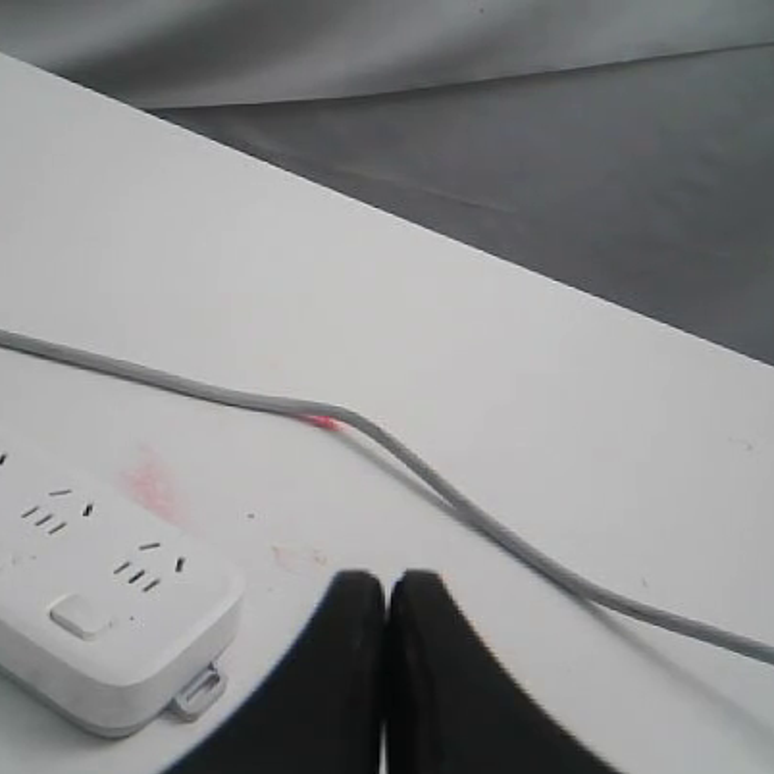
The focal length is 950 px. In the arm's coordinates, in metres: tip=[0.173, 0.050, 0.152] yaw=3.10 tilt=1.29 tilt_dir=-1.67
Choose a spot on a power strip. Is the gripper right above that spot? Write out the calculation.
Power strip: at (81, 595)
Going straight down, the gripper lands: below the picture
Offset right in the picture ~ -0.064 m
Offset up in the picture ~ 0.135 m
Picture right, in the arm's axes = (cos(yaw), sin(yaw)) = (cos(3.10), sin(3.10)) = (-0.999, 0.042)
Picture up, in the arm's axes = (-sin(yaw), cos(yaw)) = (-0.042, -0.999)
Move = offset right * picture right + offset up * picture up = -0.064 * (-0.999, 0.042) + 0.135 * (-0.042, -0.999) = (0.058, -0.138) m
Goal = tip + move = (0.173, 0.050) + (0.058, -0.138) = (0.231, -0.088) m
Distance to move = sqrt(0.058**2 + (-0.138)**2) = 0.150 m
Lined up (within 0.02 m)? 0.150 >= 0.02, so no
